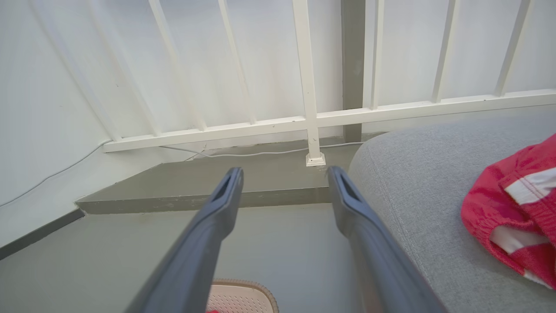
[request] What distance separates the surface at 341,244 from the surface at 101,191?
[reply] ~39.2 in
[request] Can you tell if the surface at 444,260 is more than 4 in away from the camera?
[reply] Yes
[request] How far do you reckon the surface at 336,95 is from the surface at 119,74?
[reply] ~33.8 in
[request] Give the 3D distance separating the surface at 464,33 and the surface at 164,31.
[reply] ~38.7 in
